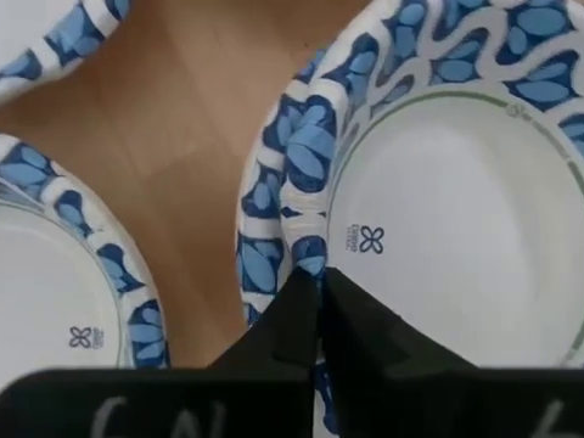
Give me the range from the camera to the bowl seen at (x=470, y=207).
Approximately 7.2 inches.
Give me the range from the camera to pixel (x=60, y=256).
Approximately 7.5 inches.
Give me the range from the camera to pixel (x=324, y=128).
Approximately 4.4 inches.
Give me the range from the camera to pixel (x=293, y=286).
Approximately 3.5 inches.
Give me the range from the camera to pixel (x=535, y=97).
Approximately 6.8 inches.
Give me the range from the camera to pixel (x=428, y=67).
Approximately 6.2 inches.
